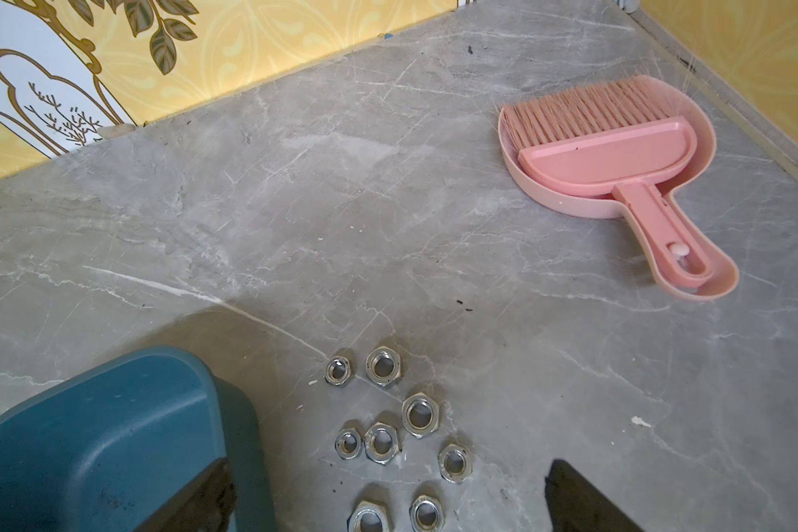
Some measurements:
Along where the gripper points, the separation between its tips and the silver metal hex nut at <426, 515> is 2in.
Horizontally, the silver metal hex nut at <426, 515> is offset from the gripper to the right.
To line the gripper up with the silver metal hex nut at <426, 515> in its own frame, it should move 1in to the right and 4in down.
